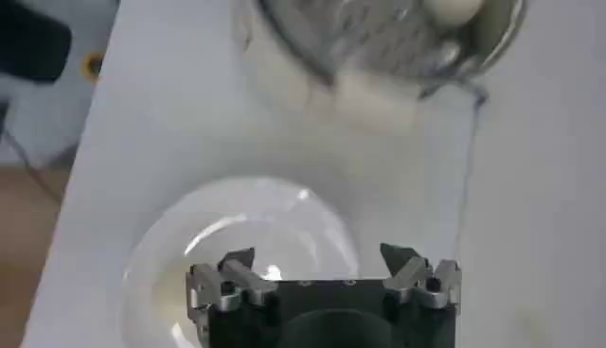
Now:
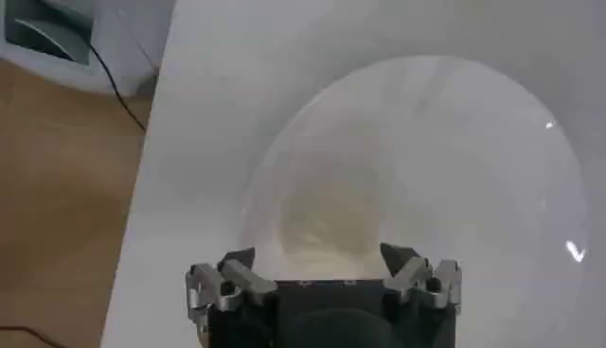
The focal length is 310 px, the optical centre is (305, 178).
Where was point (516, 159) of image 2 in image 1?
[312, 232]
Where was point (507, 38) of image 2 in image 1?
[304, 157]
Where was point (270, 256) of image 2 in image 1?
[145, 311]
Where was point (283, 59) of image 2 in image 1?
[153, 179]
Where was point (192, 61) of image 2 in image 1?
[89, 185]
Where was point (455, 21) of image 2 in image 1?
[269, 149]
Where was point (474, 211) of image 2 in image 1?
[290, 267]
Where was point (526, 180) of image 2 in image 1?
[321, 244]
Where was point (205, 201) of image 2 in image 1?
[98, 277]
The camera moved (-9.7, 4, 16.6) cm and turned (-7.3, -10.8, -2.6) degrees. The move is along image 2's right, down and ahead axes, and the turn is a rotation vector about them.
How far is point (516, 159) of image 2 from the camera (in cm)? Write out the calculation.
In image 1: (312, 232)
Lens distortion: small
Corrected for the turn = (312, 232) rotated by (7.3, 10.8, 2.6) degrees = (369, 194)
Disparity in x = 369 - 516 = -147 px
Pixels from centre = 369 - 305 = 64 px
Depth = (focal length * move right - pixels from centre * move ahead) / disparity = (310 * (-9.7) - 64 * 16.6) / (-147) = (-3007 - 1062.4) / (-147) = -4069.4 / (-147) = 27.7 cm
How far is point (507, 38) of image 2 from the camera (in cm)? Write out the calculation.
In image 1: (304, 157)
Lens distortion: small
Corrected for the turn = (304, 157) rotated by (7.3, 10.8, 2.6) degrees = (366, 117)
Disparity in x = 366 - 507 = -141 px
Pixels from centre = 366 - 305 = 61 px
Depth = (focal length * move right - pixels from centre * move ahead) / disparity = (310 * (-9.7) - 61 * 16.6) / (-141) = (-3007 - 1012.6) / (-141) = -4019.6 / (-141) = 28.5 cm
